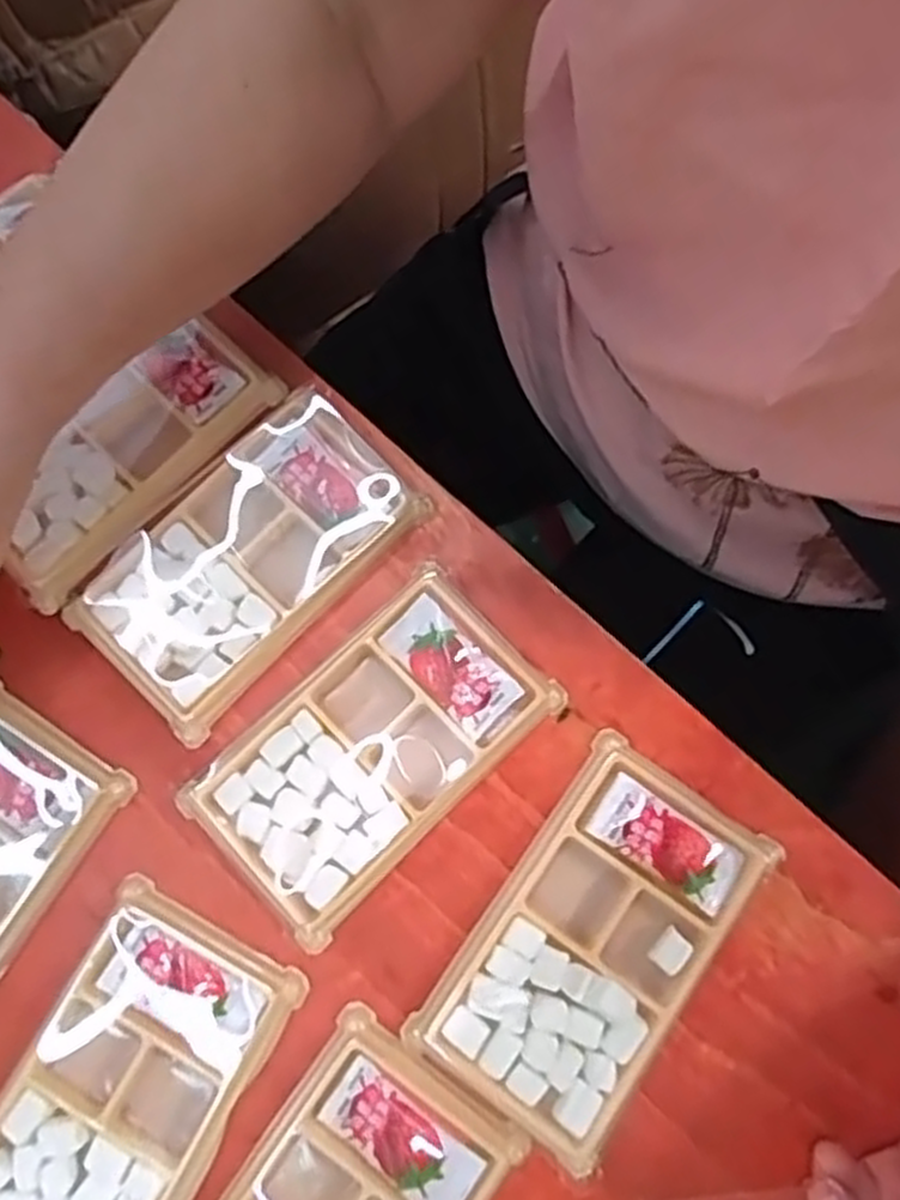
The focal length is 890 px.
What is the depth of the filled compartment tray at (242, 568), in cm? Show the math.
Endpoints: (363, 440), (126, 679)
True size ≈ 13.8 cm
Size in pixels = √((363 - 126)² + (679 - 440)²) = 337 px
Distance from the camera = focal length · true size / size in pixels = 890 · 13.8 / 337 = 36.4 cm
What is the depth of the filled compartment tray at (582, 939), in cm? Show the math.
Endpoints: (698, 795), (492, 1106)
True size ≈ 13.9 cm
Size in pixels = √((698 - 492)² + (1106 - 795)²) = 373 px
Distance from the camera = focal length · true size / size in pixels = 890 · 13.9 / 373 = 33.2 cm
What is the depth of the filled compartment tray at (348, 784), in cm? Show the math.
Endpoints: (244, 875), (493, 629)
True size ≈ 13.7 cm
Size in pixels = √((493 - 244)² + (875 - 629)²) = 350 px
Distance from the camera = focal length · true size / size in pixels = 890 · 13.7 / 350 = 34.8 cm
